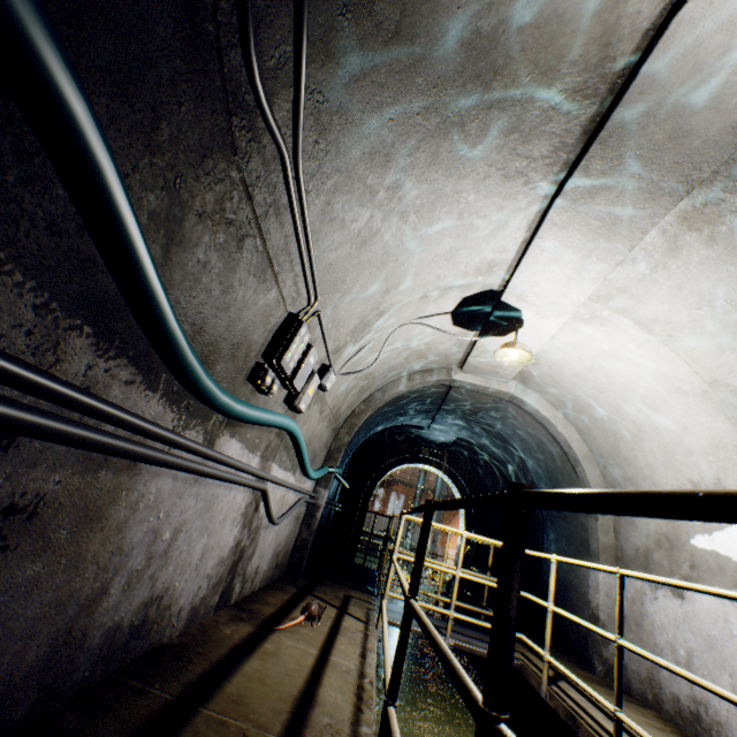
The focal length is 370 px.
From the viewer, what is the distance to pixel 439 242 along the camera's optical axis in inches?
136

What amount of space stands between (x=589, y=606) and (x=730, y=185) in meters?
5.50

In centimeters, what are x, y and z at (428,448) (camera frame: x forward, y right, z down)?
(1275, 209, 277)

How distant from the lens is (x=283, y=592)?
4359mm

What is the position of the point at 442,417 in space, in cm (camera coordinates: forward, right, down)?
(907, 183, 120)

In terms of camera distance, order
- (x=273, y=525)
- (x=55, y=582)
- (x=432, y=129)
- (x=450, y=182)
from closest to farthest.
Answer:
(x=55, y=582), (x=432, y=129), (x=450, y=182), (x=273, y=525)

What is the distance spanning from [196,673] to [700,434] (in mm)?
4992

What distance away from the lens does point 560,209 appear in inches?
119

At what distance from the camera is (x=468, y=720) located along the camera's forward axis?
16.0 feet

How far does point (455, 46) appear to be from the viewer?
1.93 m

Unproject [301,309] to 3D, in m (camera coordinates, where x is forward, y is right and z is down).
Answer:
(2.86, -0.52, -0.46)

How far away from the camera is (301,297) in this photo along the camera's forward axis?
109 inches

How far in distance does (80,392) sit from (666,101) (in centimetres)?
329

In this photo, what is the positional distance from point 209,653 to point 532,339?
4.63m

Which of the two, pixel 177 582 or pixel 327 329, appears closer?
pixel 177 582

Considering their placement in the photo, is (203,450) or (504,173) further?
(504,173)

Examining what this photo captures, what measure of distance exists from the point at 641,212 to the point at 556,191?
65 cm

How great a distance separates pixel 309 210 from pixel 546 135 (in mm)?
1791

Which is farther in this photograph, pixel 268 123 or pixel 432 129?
pixel 432 129

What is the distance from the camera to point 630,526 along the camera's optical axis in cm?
510

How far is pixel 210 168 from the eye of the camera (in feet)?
4.65

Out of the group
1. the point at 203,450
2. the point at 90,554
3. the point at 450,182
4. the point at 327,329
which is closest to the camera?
the point at 90,554

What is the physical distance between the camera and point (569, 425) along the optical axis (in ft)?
19.9
